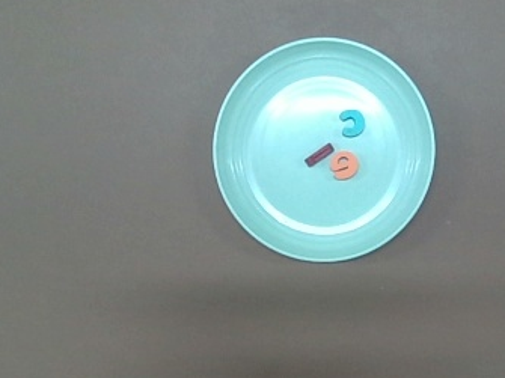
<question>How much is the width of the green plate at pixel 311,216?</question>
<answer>196 mm</answer>
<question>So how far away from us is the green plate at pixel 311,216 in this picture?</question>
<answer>547 mm</answer>
